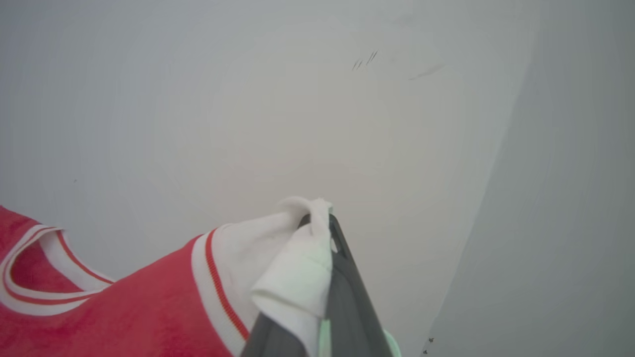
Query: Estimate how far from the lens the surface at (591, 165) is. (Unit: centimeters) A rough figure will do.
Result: approximately 30 cm
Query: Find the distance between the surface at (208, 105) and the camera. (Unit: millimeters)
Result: approximately 406 mm
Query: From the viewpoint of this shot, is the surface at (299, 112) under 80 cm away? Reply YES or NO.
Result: YES
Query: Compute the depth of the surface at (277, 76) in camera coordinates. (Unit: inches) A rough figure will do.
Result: approximately 15 in
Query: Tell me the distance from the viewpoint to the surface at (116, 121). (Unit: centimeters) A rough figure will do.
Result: approximately 42 cm
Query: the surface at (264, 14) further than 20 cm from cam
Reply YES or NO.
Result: YES
